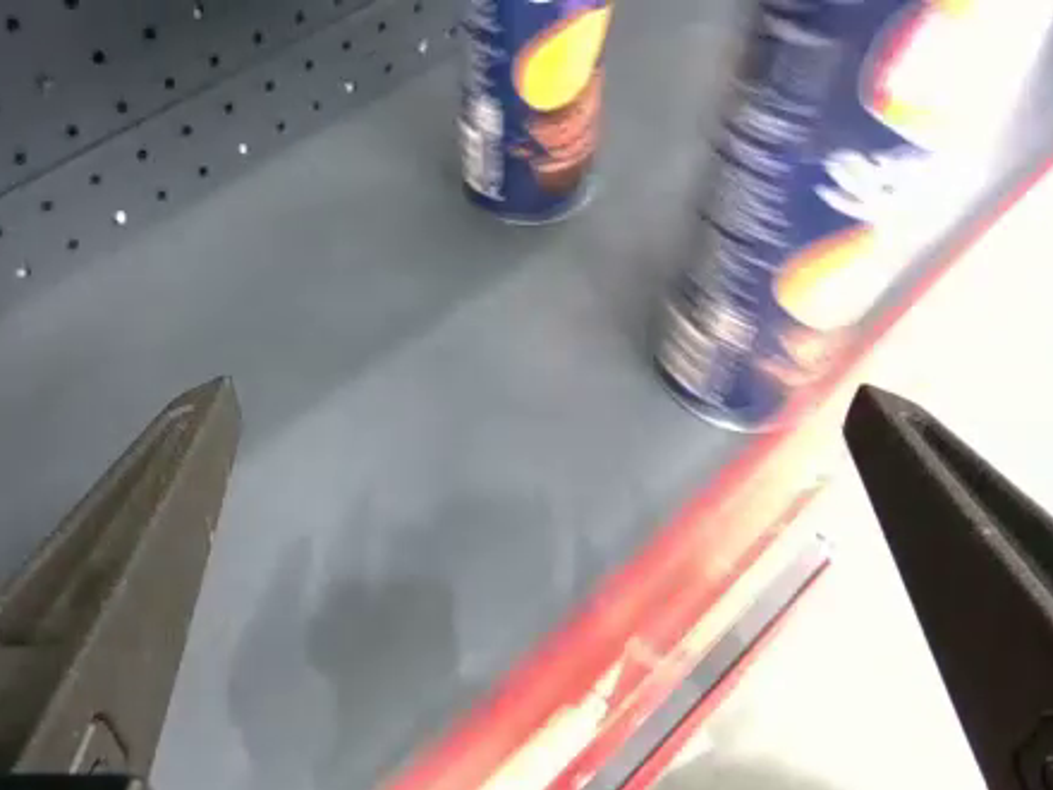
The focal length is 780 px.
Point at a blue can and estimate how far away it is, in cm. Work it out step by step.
Position in the image: (530, 111)
Opposite edges: (463, 106), (599, 113)
Span in the image = sqrt((599 - 463)^2 + (113 - 106)^2) = 136 px
Real span: about 6.4 cm
Distance from the camera = focal length * real span / span in the image = 780 * 6.4 / 136 = 36.7 cm
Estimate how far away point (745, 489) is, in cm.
31.2
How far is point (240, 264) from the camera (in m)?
0.394
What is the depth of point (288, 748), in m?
0.261
